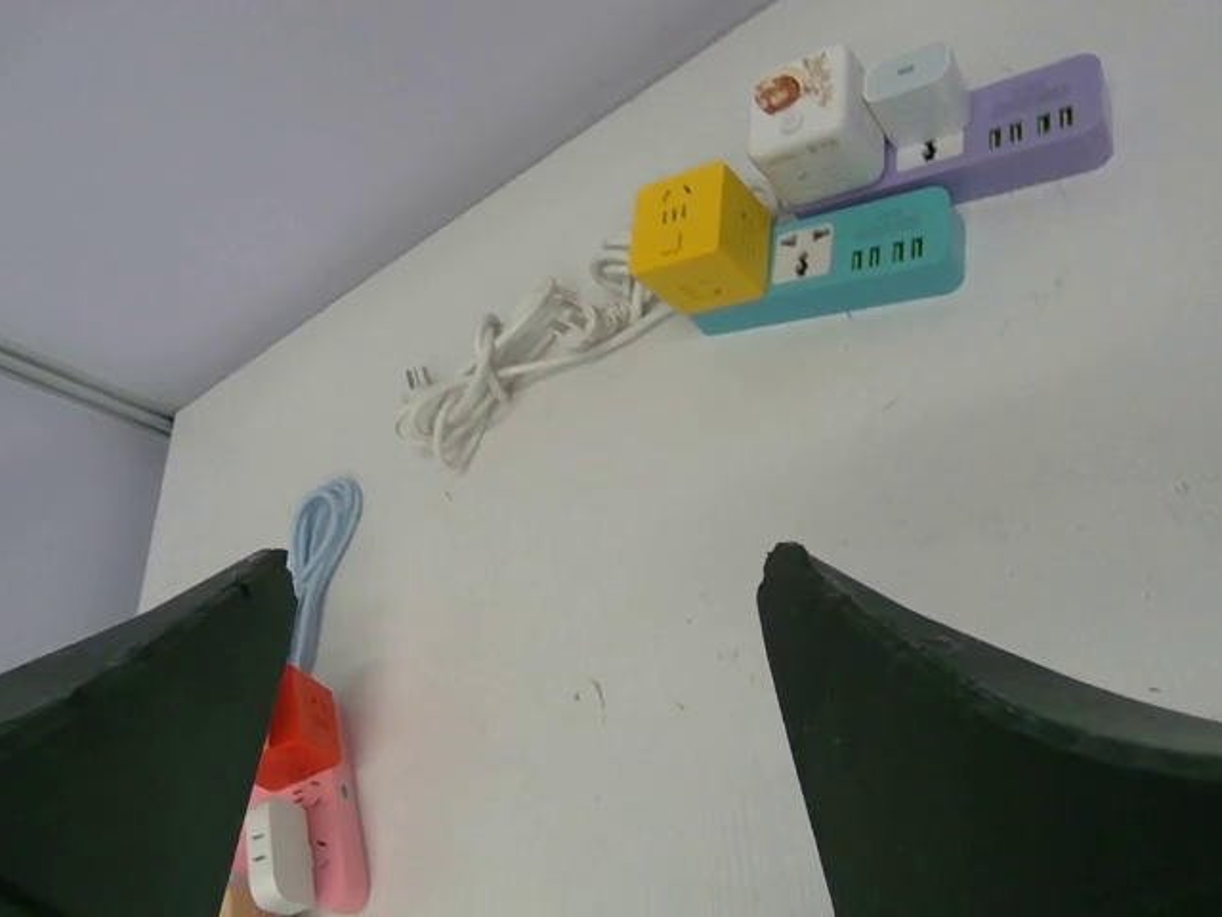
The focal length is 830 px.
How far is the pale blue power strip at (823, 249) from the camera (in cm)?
45.6
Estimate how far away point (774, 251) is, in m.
0.48
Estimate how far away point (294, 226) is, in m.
0.79
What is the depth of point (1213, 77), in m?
0.40
